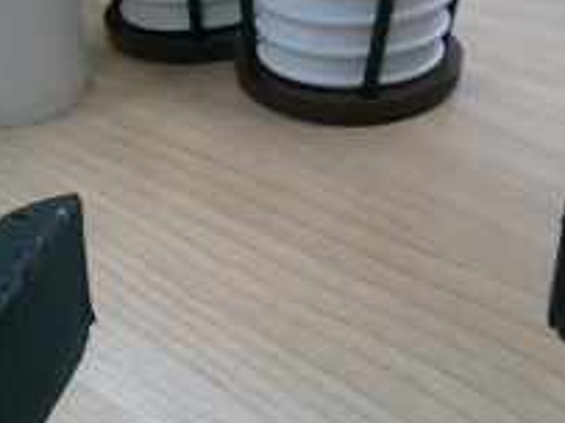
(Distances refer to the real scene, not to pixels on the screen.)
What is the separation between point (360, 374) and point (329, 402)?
0.48 inches

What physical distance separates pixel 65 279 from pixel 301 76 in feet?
0.625

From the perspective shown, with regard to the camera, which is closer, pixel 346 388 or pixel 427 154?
pixel 346 388

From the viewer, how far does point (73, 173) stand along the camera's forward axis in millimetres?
242

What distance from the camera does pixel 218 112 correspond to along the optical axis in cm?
27.2

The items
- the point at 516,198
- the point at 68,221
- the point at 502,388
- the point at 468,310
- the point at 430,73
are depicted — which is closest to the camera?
the point at 68,221

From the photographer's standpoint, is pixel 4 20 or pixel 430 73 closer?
pixel 4 20

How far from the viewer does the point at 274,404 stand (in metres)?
0.160

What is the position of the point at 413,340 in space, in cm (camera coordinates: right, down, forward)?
(3.7, 3.7, 17.4)

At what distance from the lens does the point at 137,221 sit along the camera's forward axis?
218 mm

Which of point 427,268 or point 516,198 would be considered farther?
point 516,198

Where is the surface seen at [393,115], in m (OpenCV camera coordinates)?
(0.047, -0.041, 0.257)

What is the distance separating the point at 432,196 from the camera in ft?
0.730

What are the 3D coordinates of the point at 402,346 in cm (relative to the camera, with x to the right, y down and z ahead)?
(3.4, 3.8, 17.3)

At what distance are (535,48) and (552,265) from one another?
0.518 feet

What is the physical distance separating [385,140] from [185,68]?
0.382 feet

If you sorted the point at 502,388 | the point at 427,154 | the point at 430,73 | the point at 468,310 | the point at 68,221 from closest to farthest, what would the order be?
the point at 68,221 < the point at 502,388 < the point at 468,310 < the point at 427,154 < the point at 430,73

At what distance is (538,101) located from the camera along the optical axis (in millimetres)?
270

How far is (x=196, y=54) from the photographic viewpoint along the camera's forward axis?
0.306 m

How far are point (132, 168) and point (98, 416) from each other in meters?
0.111

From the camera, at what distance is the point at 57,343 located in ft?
0.273

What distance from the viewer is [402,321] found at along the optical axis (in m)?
0.180

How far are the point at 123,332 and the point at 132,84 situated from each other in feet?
0.510
